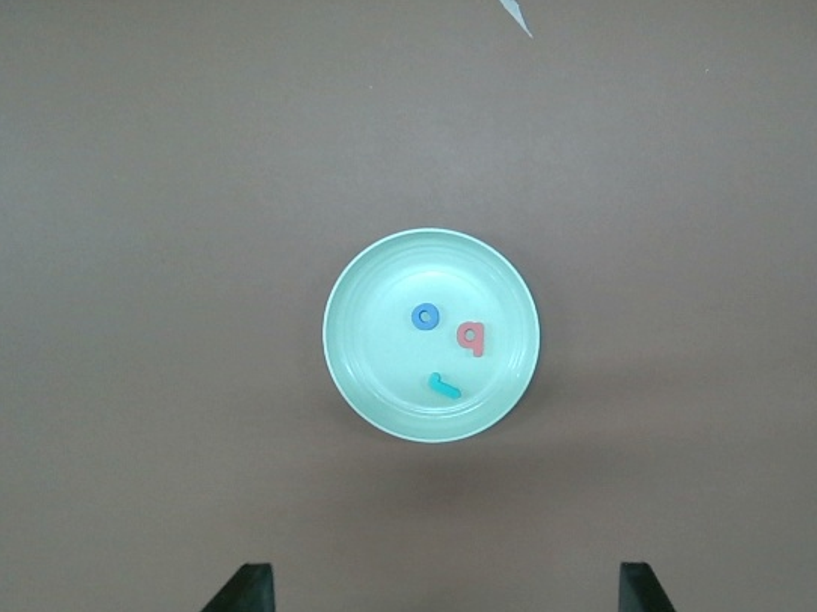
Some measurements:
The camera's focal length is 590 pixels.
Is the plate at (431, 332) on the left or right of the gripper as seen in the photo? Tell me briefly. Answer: The plate at (431, 332) is positioned to the gripper's left.
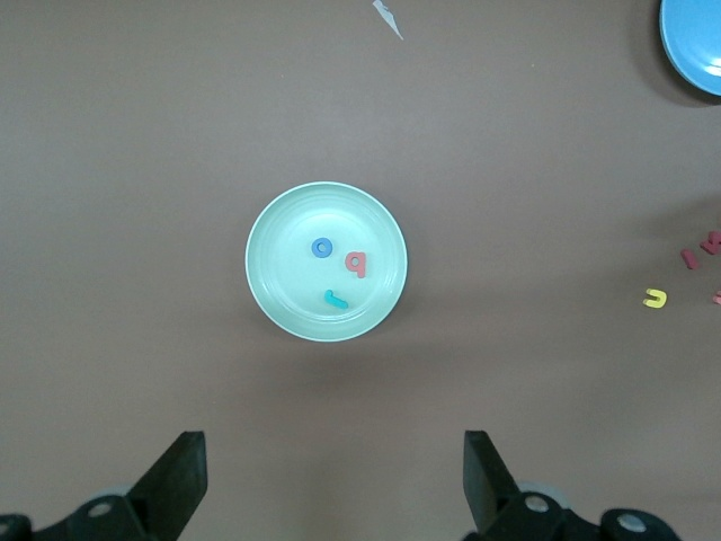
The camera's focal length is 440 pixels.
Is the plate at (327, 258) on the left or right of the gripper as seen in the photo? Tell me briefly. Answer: The plate at (327, 258) is positioned to the gripper's left.
